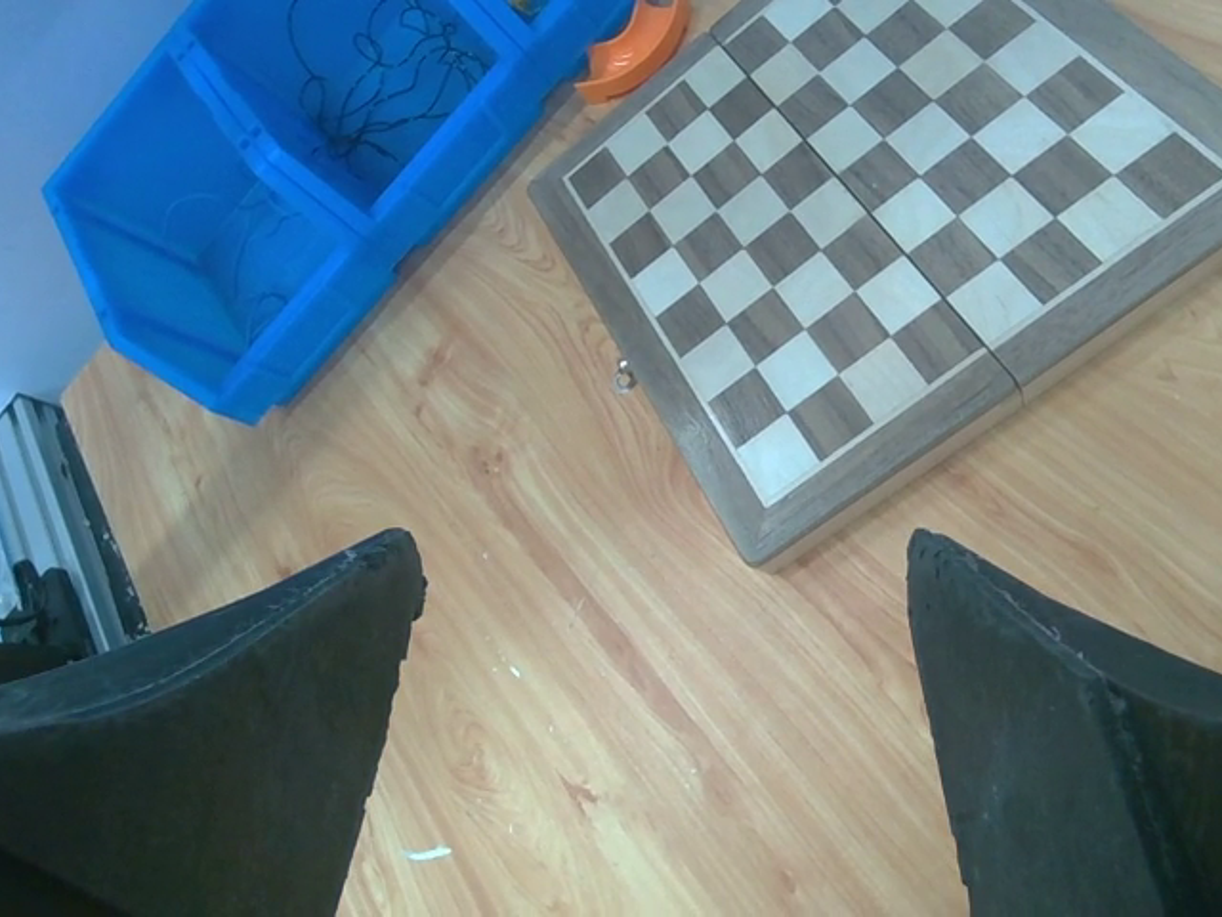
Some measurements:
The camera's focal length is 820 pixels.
Q1. Would a gripper nudging the chequered wooden chessboard seen at column 905, row 186 straight to the image's closest side edge push it right or left?
A1. right

Q2. In normalised coordinates running from -1 at the right edge to +1 at the left edge, is the chequered wooden chessboard seen at column 905, row 186's horizontal coordinate positive or negative?
A2. negative

